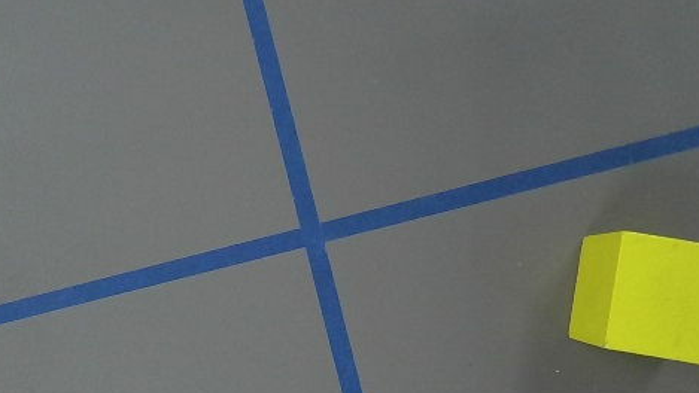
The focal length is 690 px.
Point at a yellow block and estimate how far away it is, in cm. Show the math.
Pixel: (653, 295)
Edge pixels: (645, 353), (664, 237)
Size in the image = √((664 - 645)² + (353 - 237)²) = 118 px
Real size ≈ 4.9 cm
Distance = focal length × real size / size in the image = 690 × 4.9 / 118 = 28.7 cm
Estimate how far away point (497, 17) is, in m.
0.342
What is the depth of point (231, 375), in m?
0.353
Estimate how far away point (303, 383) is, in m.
0.350
